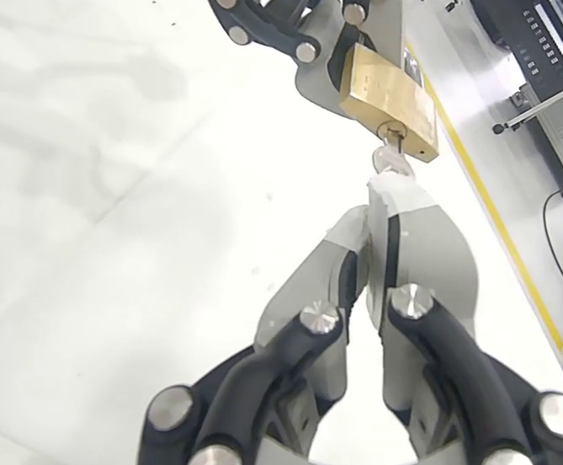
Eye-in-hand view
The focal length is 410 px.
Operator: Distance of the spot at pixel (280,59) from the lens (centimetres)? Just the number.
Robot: 40.4
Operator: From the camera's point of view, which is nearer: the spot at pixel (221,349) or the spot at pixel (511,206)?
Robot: spot at pixel (221,349)
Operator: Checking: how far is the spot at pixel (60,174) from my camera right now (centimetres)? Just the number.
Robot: 26.5
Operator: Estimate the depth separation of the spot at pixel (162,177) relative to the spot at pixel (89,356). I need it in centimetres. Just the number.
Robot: 5.8
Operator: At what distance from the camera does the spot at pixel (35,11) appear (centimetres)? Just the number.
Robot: 28.9
